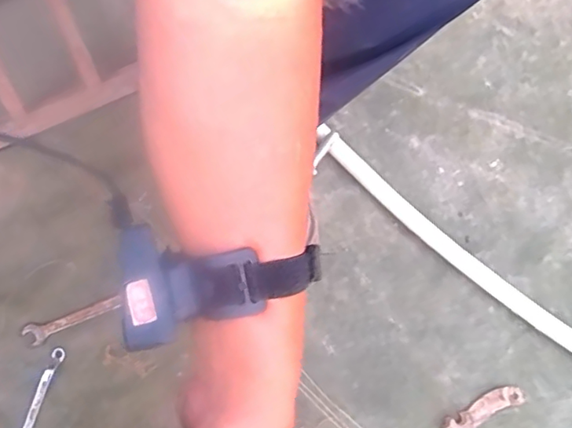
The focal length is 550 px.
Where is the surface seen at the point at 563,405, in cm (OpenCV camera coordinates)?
(29.3, 20.8, 62.4)

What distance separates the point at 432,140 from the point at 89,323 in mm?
479

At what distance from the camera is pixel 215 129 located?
279 mm

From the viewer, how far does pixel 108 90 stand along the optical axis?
670 millimetres

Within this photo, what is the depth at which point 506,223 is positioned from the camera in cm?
69.6

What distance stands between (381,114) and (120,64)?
337 millimetres

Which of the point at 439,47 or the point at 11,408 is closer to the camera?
the point at 11,408

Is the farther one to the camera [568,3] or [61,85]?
[568,3]

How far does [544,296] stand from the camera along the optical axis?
2.165 ft

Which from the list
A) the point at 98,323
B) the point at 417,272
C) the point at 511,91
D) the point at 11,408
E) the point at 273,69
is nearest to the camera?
the point at 273,69

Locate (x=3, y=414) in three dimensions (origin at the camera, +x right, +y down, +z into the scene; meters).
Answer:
(-0.300, 0.213, 0.534)

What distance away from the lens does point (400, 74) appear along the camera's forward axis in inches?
29.87

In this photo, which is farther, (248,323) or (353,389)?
(353,389)

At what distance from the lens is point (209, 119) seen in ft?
0.91

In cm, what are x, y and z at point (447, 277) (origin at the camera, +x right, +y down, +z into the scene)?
(18.4, 7.6, 67.0)

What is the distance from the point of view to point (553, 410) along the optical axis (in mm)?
621

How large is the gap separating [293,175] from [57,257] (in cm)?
42.1

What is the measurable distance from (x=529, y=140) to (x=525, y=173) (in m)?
0.05

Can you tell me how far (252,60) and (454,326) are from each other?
46.9 centimetres

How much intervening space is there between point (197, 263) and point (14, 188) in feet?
1.45

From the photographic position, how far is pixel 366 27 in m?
0.37

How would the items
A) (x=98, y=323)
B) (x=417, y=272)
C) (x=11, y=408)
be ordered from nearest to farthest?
(x=11, y=408) < (x=98, y=323) < (x=417, y=272)

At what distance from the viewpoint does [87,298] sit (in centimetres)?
59.9
